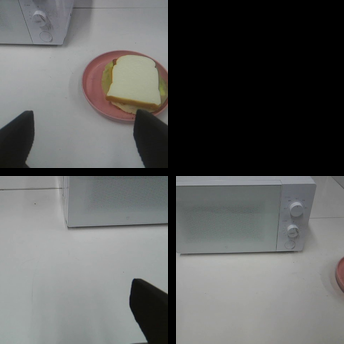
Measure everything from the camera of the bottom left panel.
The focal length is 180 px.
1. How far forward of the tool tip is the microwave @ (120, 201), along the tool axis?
382 millimeters
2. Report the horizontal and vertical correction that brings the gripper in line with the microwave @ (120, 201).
158 millimeters right, then 37 millimeters up
